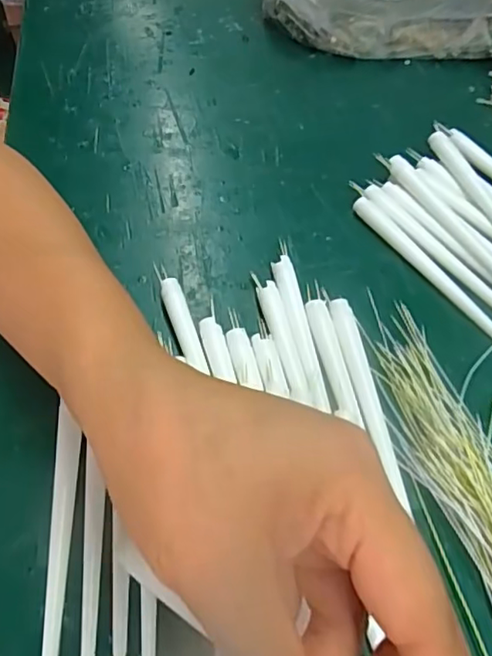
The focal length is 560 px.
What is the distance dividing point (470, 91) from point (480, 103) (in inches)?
0.56

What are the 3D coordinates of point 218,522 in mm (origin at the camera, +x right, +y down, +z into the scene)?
(-9, 46, 158)

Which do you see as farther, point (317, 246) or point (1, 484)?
point (317, 246)

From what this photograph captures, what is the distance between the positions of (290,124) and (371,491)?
0.959 ft

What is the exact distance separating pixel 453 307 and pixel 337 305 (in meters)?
0.066

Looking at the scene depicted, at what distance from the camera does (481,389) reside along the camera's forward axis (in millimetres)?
301

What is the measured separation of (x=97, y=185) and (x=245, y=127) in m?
0.116

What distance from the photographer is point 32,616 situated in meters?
0.239

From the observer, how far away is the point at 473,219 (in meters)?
0.350

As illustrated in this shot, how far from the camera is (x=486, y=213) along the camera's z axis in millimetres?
351

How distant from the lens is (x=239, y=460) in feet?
0.525

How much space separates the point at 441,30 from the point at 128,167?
268 mm

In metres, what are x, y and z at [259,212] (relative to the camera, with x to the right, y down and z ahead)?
(0.007, -0.075, 0.347)

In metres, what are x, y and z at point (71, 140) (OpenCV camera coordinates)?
(-0.124, -0.134, 0.365)

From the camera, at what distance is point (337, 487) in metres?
0.161

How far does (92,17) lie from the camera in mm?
441

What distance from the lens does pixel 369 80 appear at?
424 millimetres

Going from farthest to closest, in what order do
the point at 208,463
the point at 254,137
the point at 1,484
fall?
the point at 254,137 > the point at 1,484 > the point at 208,463

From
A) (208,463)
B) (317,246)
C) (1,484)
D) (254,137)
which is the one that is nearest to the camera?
(208,463)

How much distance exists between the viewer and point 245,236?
0.336 meters

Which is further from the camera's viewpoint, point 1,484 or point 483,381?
point 483,381

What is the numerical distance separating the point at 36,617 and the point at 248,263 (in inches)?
7.48

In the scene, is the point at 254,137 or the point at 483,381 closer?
the point at 483,381
